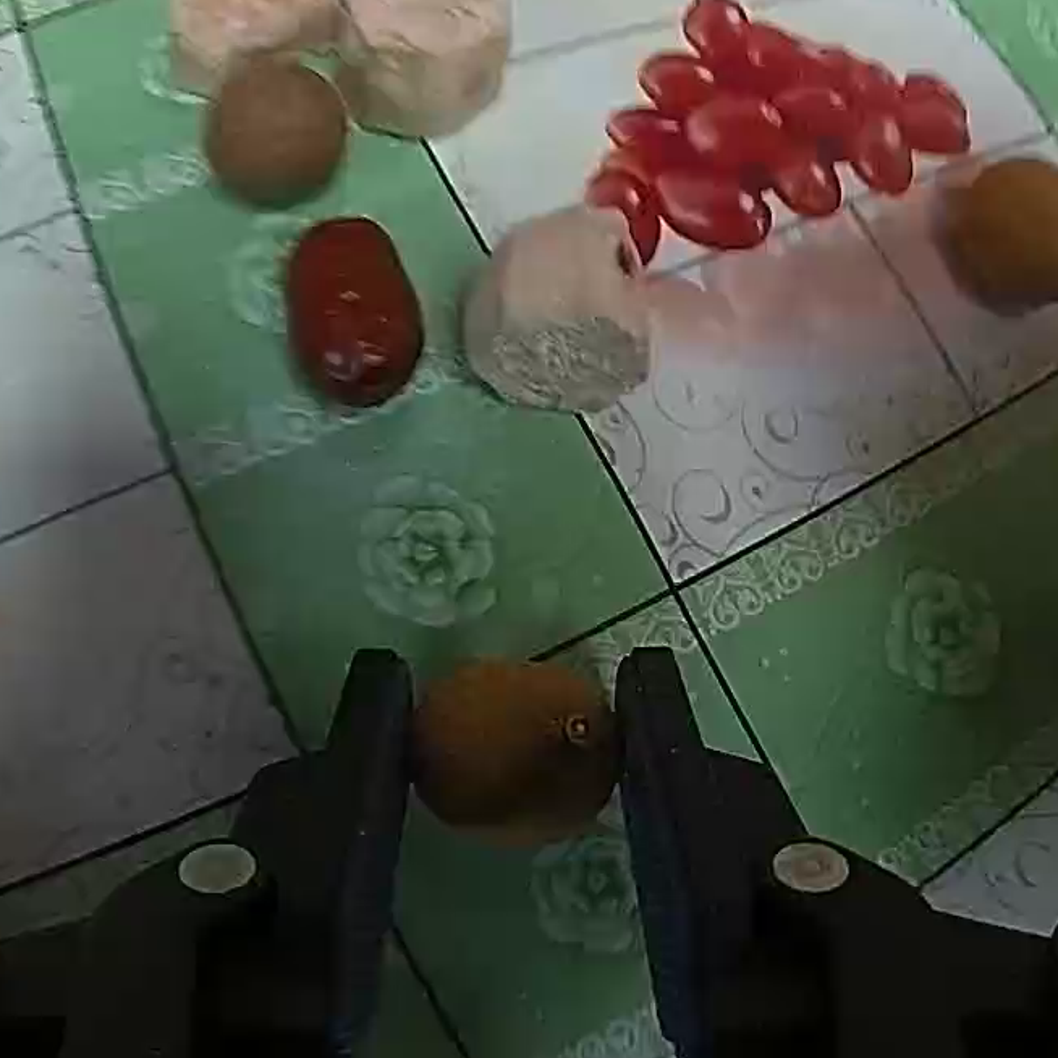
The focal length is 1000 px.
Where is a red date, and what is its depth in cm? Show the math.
Pixel: (351, 308)
Opposite edges: (343, 217), (363, 408)
Apparent span = sqrt((363 - 343)^2 + (408 - 217)^2) = 192 px
Real span: about 2.8 cm
Distance from the camera = focal length * real span / apparent span = 1000 * 2.8 / 192 = 14.6 cm
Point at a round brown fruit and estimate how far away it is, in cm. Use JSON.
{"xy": [1018, 228], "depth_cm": 15.8}
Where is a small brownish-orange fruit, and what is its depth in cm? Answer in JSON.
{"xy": [513, 746], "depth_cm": 10.6}
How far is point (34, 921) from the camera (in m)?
0.112
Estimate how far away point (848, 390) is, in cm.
16.1
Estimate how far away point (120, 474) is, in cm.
13.6
